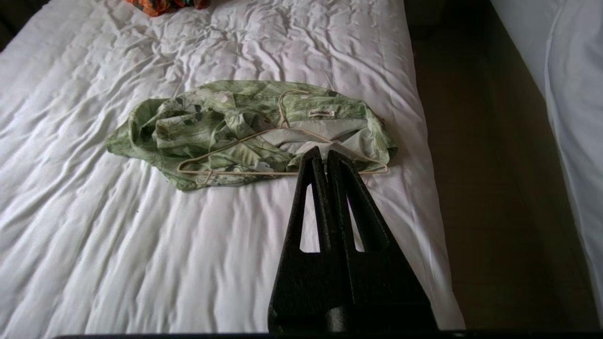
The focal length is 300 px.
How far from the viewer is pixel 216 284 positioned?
1.599 ft

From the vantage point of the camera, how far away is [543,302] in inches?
41.17

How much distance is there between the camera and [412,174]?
0.605 meters

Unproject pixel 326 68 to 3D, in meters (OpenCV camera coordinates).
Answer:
(0.060, -0.259, 0.770)

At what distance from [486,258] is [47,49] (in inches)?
62.90

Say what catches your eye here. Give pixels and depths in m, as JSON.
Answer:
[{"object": "shirt", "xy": [202, 127], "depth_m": 0.620}]

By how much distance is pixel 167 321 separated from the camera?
46.1cm

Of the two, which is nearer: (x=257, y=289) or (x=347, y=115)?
(x=257, y=289)

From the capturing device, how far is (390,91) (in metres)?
0.725

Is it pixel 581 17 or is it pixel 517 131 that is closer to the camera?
pixel 581 17

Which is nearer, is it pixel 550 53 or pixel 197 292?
pixel 197 292

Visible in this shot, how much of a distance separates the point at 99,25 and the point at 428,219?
1.047m

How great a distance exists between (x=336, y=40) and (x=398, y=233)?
564 mm

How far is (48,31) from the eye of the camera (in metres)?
0.880

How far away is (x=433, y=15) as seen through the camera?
1706 millimetres

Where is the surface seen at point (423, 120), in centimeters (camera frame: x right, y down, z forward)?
(28.3, -11.8, 70.7)

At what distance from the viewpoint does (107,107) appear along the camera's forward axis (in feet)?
2.340

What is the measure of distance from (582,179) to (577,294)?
519 millimetres
